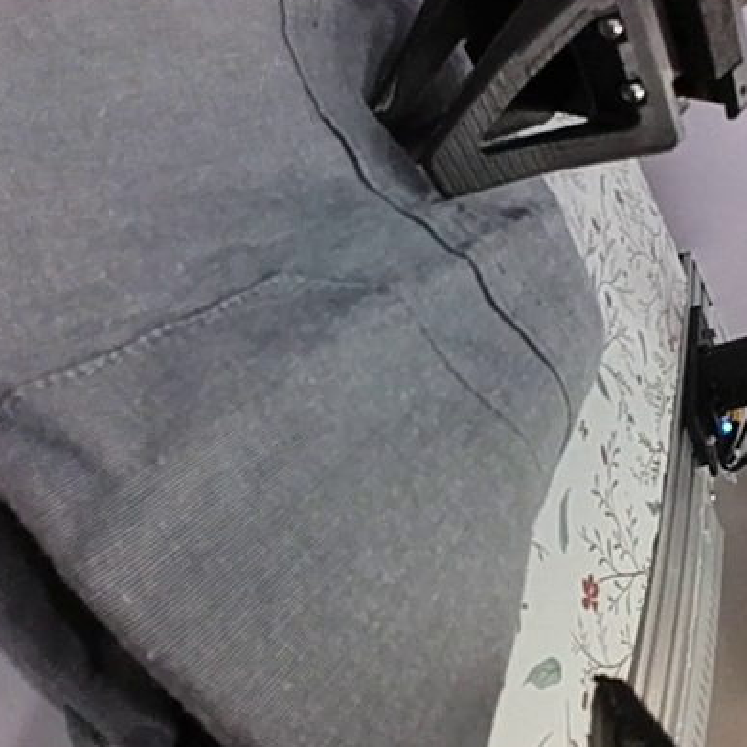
How much further along its pointing direction must the tool tip go to reach the level of the grey sleeve seen at (96, 79), in centimetres?
The fingertips would come level with the grey sleeve seen at (96, 79) after a forward move of 5.4 centimeters.
From the wrist cam's point of view, where is the grey sleeve seen at (96, 79) relative to the gripper's aim, horizontally and vertically, in centimetres?
Lining the jaws up with the grey sleeve seen at (96, 79) requires a translation of 7.2 centimeters to the left and 9.4 centimeters up.
